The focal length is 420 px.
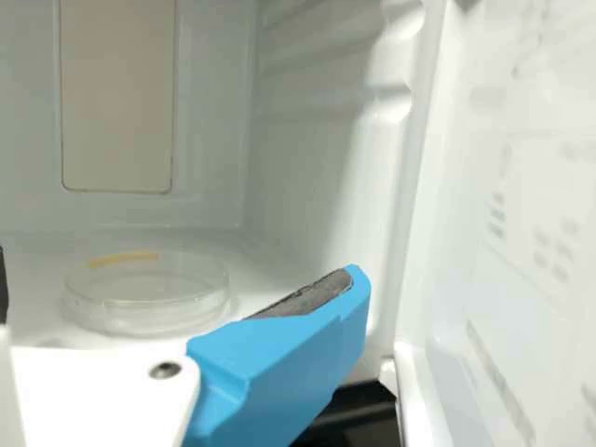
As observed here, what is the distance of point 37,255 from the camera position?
34.6 cm

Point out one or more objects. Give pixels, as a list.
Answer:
- clear petri dish (150, 293)

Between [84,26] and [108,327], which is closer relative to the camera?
[108,327]

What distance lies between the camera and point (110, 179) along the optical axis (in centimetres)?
42.3

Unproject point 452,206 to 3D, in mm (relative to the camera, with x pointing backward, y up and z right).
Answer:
(-213, 8, 78)

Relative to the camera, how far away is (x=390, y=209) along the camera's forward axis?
24.0 centimetres

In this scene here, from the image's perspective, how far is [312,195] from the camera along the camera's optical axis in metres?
0.334

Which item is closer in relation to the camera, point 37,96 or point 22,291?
point 22,291

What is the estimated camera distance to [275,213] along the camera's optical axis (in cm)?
40.1

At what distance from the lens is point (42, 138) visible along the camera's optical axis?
398 millimetres

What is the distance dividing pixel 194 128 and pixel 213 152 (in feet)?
0.101

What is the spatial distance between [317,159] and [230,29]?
19.6 cm

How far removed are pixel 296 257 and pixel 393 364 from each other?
0.434 ft

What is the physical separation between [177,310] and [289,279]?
11.3 cm

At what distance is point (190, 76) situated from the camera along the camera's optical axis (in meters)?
0.425

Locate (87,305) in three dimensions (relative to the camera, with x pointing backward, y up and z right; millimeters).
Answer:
(-222, -44, -111)

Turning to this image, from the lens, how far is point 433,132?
22.0 cm
